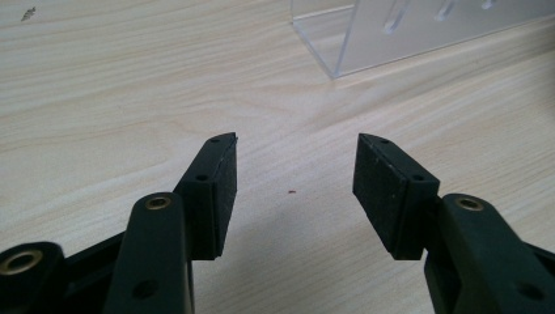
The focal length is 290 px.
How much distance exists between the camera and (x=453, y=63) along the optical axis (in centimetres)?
19.5

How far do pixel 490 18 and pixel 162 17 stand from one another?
22.8cm

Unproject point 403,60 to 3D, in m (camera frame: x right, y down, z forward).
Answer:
(0.086, -0.066, 0.192)

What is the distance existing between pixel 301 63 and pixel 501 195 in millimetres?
134

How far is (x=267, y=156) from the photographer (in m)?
0.147

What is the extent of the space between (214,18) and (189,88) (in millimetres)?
68

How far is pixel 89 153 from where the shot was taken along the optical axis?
14.1cm

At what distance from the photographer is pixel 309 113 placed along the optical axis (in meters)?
0.164

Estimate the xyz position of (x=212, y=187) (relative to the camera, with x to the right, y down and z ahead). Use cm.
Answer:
(-1.7, 0.8, 7.4)

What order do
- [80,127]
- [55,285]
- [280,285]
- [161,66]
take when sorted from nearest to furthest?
[55,285] < [280,285] < [80,127] < [161,66]

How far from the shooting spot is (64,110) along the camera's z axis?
0.153 m

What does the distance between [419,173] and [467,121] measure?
4.83 inches

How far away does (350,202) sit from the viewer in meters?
0.137

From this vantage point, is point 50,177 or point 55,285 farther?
point 50,177

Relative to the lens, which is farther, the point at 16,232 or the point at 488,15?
the point at 488,15

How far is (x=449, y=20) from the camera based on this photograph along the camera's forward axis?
17.7 cm

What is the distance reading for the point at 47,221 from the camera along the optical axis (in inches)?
4.82

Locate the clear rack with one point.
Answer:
(419, 33)
